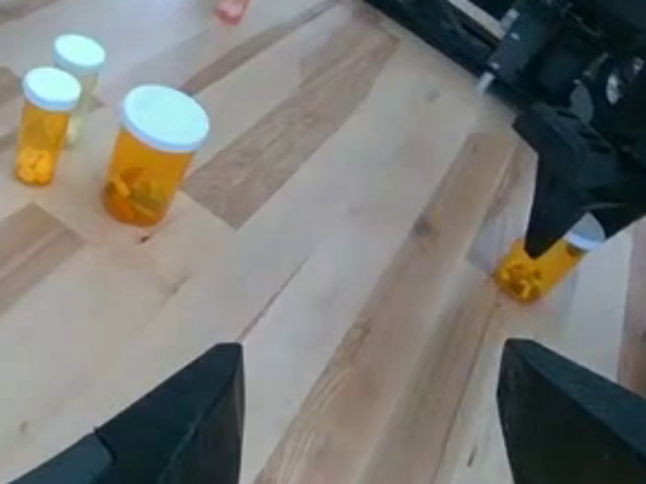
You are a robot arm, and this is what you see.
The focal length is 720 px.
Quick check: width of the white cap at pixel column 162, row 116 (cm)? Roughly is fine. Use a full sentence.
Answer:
The white cap at pixel column 162, row 116 is roughly 4 centimeters across.
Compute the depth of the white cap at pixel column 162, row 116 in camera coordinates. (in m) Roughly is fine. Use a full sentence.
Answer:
The z-distance from the camera to the white cap at pixel column 162, row 116 is 0.36 meters.
